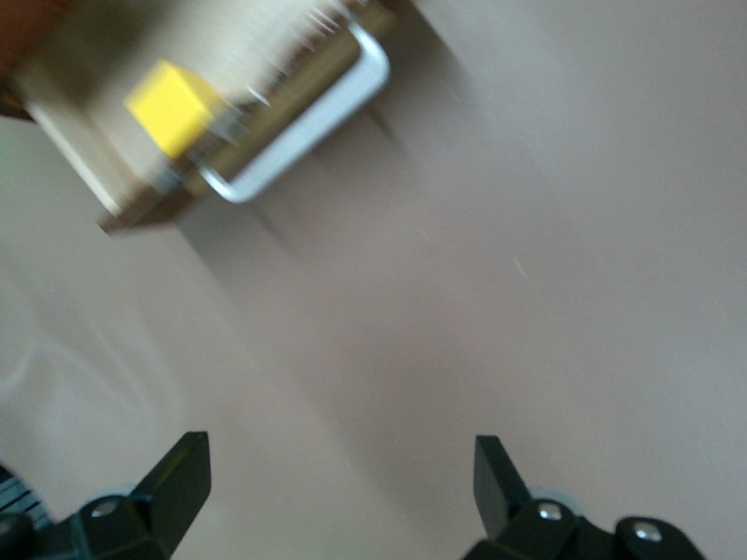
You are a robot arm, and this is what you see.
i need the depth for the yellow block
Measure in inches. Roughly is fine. The range from the camera to the yellow block is 13 in.
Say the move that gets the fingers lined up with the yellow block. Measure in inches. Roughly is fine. The lateral and vertical move bringing the gripper in line with the yellow block is 5 in to the left and 7 in up.
